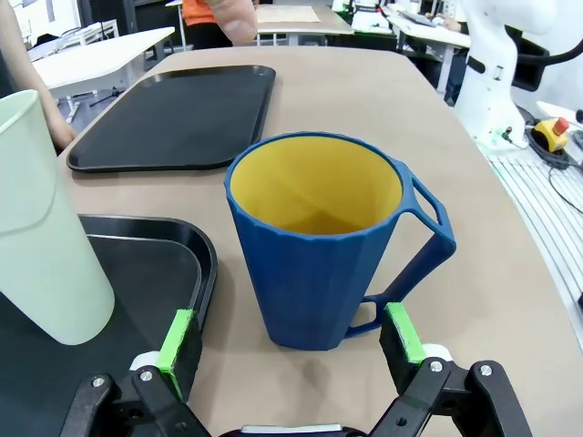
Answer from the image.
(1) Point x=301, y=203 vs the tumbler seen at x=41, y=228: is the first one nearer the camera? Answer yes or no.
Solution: no
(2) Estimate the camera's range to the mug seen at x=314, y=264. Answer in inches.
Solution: 4.9
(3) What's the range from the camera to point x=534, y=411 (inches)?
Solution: 6.1
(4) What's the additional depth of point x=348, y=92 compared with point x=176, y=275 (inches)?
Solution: 10.6
